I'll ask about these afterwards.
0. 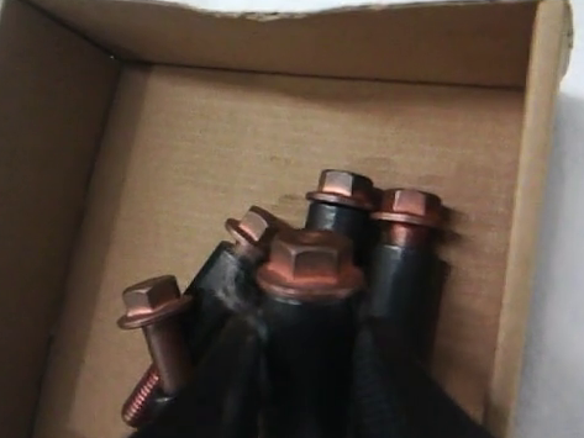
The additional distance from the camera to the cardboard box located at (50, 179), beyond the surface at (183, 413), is 4.1 inches.
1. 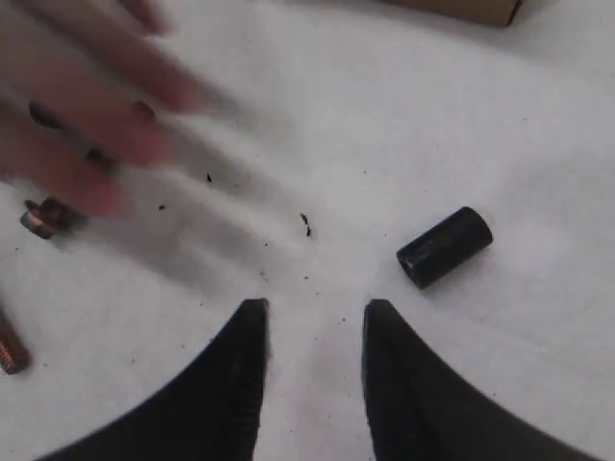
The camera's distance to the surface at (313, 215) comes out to 7.6 inches.
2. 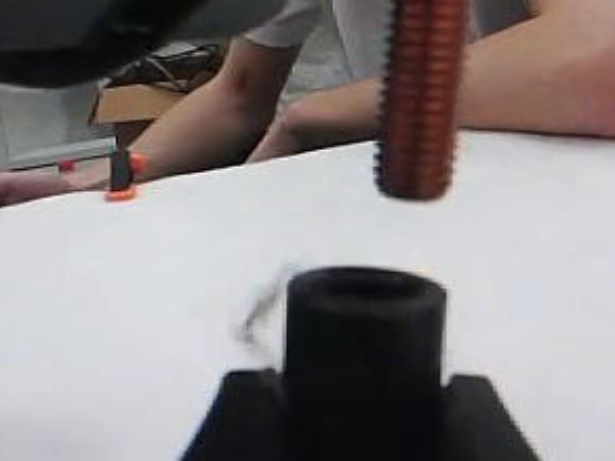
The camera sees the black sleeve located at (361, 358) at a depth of 3.9 inches.
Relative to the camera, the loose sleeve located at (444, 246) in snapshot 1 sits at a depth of 6.9 inches.
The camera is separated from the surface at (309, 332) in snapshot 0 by 4.3 inches.
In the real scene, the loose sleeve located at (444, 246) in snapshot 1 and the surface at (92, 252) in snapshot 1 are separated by 5.8 inches, point to point.
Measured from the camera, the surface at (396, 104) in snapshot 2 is 3.9 inches away.
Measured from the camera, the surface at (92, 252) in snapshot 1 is 7.9 inches away.
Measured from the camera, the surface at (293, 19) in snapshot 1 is 8.5 inches away.
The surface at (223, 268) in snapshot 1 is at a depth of 7.6 inches.
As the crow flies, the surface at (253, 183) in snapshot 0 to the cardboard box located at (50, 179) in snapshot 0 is 2.5 inches.
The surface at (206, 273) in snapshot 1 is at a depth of 7.6 inches.
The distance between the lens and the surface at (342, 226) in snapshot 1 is 7.5 inches.
